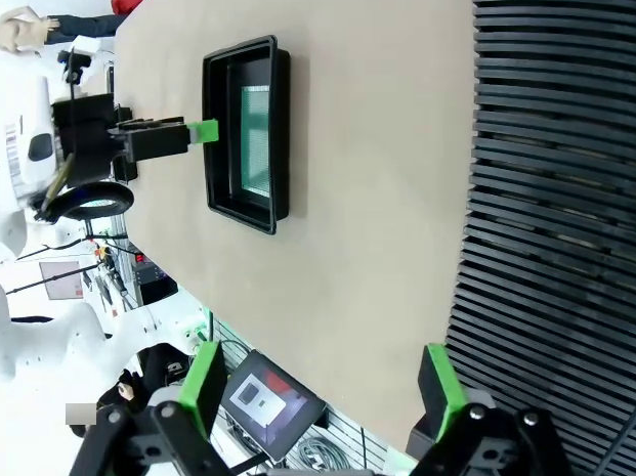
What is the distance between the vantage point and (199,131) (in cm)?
34.8

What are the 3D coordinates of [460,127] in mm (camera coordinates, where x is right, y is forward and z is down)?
(94, 224, -74)

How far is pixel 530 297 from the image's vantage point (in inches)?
7.43

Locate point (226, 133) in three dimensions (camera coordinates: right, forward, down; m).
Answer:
(-0.110, 0.422, -0.127)

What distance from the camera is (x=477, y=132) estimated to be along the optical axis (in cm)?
19.6

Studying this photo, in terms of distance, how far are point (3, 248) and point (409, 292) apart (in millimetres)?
397

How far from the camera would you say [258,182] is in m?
0.40

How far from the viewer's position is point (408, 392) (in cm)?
30.7

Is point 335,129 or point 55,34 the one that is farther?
point 55,34

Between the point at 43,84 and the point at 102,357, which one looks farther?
the point at 102,357

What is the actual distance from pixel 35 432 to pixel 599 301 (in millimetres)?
3360

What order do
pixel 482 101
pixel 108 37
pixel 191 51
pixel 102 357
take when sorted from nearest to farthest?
pixel 482 101, pixel 191 51, pixel 102 357, pixel 108 37

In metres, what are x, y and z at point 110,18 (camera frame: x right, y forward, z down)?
(-1.694, 2.272, -1.811)

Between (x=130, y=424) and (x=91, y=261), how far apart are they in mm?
2890

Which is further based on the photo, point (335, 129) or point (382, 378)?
point (382, 378)

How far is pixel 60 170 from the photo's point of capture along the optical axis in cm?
26.8

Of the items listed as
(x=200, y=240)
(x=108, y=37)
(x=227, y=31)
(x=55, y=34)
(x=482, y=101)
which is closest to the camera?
(x=482, y=101)

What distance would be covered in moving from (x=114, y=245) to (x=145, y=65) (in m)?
1.43

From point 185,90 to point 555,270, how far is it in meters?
0.53

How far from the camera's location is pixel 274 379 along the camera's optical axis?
0.72 m

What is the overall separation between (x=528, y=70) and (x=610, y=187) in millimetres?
77

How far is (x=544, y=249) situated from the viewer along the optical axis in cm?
17.8

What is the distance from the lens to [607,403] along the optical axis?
15.2cm
